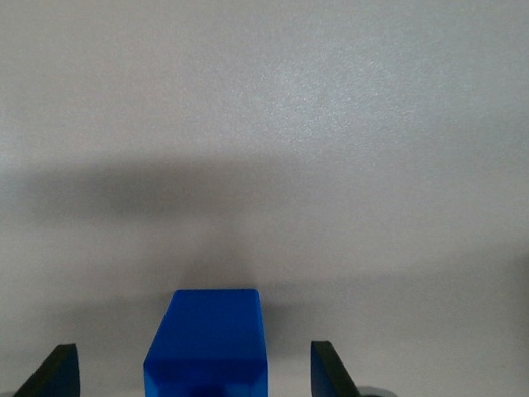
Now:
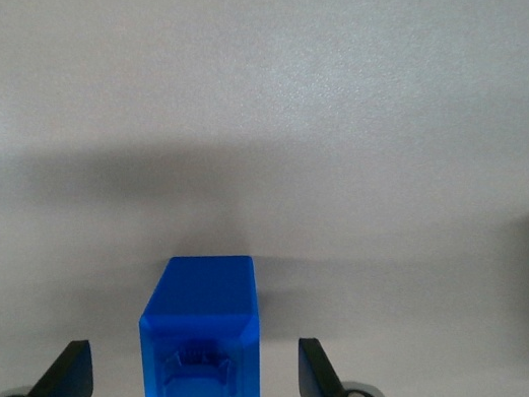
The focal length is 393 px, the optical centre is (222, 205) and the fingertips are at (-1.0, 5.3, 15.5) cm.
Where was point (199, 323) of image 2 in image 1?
[206, 366]
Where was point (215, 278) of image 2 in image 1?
[221, 315]
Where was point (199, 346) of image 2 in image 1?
[205, 391]
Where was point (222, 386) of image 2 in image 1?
out of view
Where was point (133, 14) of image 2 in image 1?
[140, 48]
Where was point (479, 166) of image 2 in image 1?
[483, 190]
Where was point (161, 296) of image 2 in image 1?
[167, 336]
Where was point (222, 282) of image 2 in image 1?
[228, 319]
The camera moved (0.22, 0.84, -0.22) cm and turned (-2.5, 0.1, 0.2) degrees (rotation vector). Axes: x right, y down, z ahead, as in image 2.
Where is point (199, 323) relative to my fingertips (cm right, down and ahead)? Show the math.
Same point in image 1: (206, 366)
Lens distortion: small
Corrected for the turn = (206, 366) rotated by (2.5, -0.1, -0.2) degrees = (206, 346)
Disparity in y = 346 - 323 = 23 px
Pixels from centre = 346 - 205 = 141 px
Depth = (focal length · move down - pixels from centre · move ahead) / disparity = (393 · 0.84 - 141 · (-0.22)) / 23 = (330.12 - (-31.02)) / 23 = 361.14 / 23 = 15.7 cm
Right of the camera = (x - centre x) · depth / focal length = (199 - 222) · 15.7 / 393 = -0.9 cm
Down from the camera = (y - centre y) · depth / focal length = (323 - 205) · 15.7 / 393 = 4.7 cm
From the fingertips = (right, down, depth) - fingertips = (-0.9, 4.7, 15.7) - (-1.0, 5.3, 15.5) = (0.1, -0.6, 0.2) cm
Is that point where the fingertips would close? yes
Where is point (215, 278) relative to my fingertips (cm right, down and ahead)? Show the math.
Same point in image 1: (221, 315)
Lens distortion: small
Corrected for the turn = (221, 315) rotated by (2.5, -0.1, -0.2) degrees = (221, 297)
Disparity in y = 297 - 278 = 19 px
Pixels from centre = 297 - 205 = 92 px
Depth = (focal length · move down - pixels from centre · move ahead) / disparity = (393 · 0.84 - 92 · (-0.22)) / 19 = (330.12 - (-20.24)) / 19 = 350.36 / 19 = 18.4 cm
Right of the camera = (x - centre x) · depth / focal length = (215 - 222) · 18.4 / 393 = -0.3 cm
Down from the camera = (y - centre y) · depth / focal length = (278 - 205) · 18.4 / 393 = 3.4 cm
From the fingertips = (right, down, depth) - fingertips = (-0.3, 3.4, 18.4) - (-1.0, 5.3, 15.5) = (0.7, -1.9, 2.9) cm
Is that point where the fingertips would close? no
